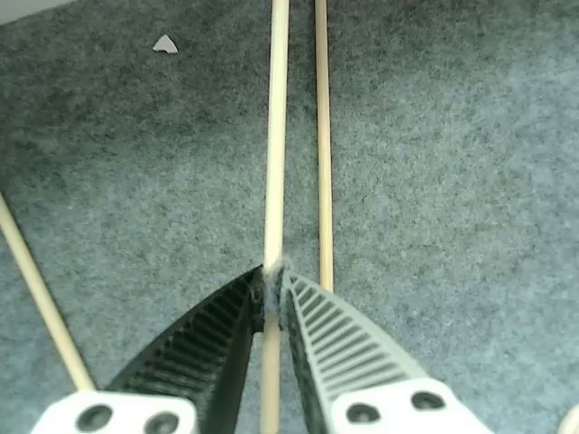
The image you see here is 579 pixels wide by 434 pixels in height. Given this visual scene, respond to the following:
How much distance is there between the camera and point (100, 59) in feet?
0.67

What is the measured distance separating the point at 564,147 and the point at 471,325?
89 millimetres

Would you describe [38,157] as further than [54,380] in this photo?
Yes

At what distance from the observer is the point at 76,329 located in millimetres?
168

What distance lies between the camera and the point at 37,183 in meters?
0.19

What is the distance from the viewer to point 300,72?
195 millimetres

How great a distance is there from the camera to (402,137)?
0.18 metres

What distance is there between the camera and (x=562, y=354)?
0.509ft

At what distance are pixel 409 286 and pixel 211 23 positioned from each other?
157mm

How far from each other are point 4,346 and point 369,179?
0.17 metres

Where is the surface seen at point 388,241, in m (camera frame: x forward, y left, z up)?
(0.171, -0.042, -0.010)

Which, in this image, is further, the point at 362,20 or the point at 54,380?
the point at 362,20

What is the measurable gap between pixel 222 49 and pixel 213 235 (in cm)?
9.4

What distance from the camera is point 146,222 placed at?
179 mm

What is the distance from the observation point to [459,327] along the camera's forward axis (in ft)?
0.53

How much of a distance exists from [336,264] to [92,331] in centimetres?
10.3

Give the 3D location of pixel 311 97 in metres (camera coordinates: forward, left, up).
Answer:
(0.191, -0.011, 0.056)

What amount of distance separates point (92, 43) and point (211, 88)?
67mm

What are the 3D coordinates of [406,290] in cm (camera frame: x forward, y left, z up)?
(16.5, -4.7, -3.0)

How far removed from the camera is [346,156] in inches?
7.16

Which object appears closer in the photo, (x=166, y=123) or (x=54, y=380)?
(x=54, y=380)
